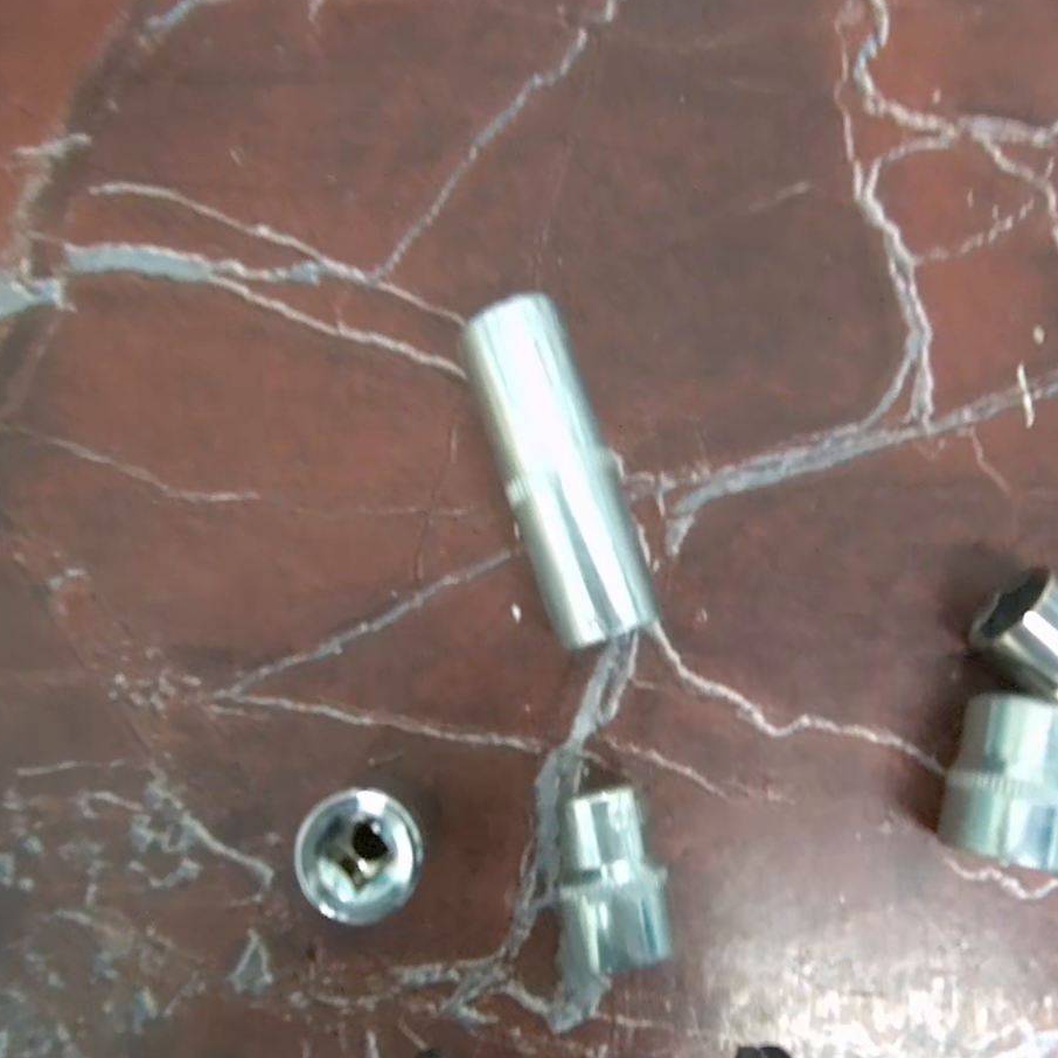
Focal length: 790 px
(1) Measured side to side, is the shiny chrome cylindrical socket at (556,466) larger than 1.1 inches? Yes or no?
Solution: no
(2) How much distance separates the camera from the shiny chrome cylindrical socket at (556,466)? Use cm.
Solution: The shiny chrome cylindrical socket at (556,466) sits about 11 centimetres away.
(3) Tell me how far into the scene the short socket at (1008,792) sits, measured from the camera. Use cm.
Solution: Maybe 12 centimetres.
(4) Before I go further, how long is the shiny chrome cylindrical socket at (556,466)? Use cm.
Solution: My estimate is 5 centimetres.
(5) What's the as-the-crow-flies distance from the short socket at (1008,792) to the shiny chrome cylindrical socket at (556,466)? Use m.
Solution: Somewhere around 0.08 metres.
